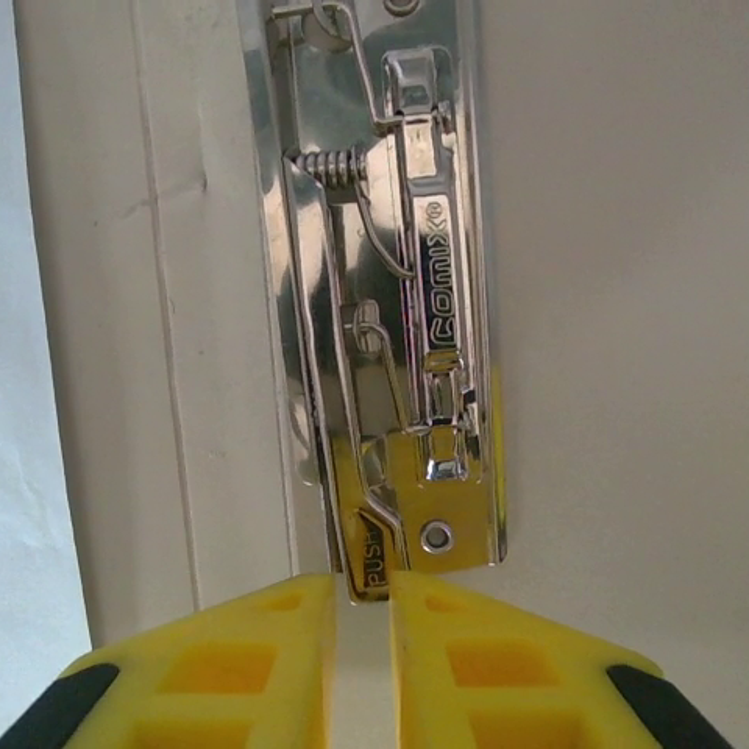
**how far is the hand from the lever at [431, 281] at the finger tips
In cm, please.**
5.2 centimeters.

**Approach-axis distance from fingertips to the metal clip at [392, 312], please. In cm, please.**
2.5 centimeters.

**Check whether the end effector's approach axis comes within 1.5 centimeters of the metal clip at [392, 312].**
No.

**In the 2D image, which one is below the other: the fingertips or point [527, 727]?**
Point [527, 727].

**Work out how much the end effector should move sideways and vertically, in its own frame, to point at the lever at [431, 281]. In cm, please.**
1.1 centimeters to the right and 4.3 centimeters up.

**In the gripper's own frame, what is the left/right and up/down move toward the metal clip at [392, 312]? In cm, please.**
0.5 centimeters to the right and 3.8 centimeters up.

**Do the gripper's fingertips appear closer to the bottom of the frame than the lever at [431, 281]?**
Yes.

